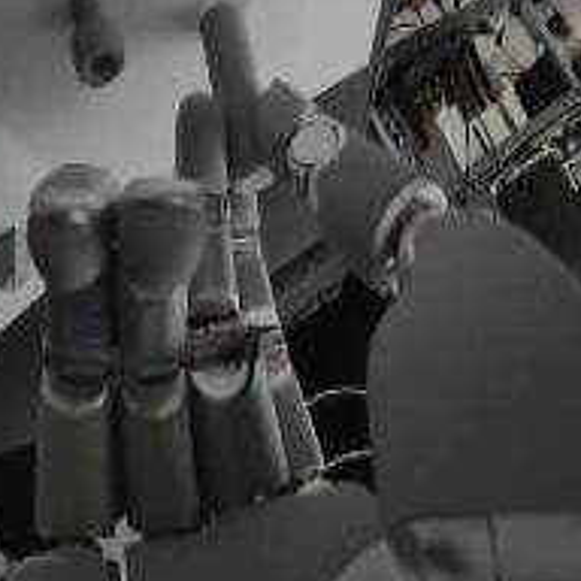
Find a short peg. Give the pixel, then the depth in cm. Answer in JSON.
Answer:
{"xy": [95, 34], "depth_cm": 8.8}

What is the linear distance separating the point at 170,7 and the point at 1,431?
1.635 ft

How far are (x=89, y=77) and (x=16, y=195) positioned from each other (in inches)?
3.14

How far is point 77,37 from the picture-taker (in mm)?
89

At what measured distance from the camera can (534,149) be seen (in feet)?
3.62

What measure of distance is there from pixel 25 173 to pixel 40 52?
0.170 ft

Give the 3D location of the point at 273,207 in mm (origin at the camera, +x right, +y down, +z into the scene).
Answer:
(-16, -64, 384)

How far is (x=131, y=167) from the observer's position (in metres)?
0.18

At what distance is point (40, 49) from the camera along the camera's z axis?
0.10m

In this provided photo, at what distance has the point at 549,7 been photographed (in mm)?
1877

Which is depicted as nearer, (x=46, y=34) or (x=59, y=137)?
(x=46, y=34)

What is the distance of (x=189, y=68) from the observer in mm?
149

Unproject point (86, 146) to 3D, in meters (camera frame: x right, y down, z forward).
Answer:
(-0.085, -0.046, 0.151)

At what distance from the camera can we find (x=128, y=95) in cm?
14.1

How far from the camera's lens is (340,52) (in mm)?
208

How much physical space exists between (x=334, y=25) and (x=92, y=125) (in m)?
0.12
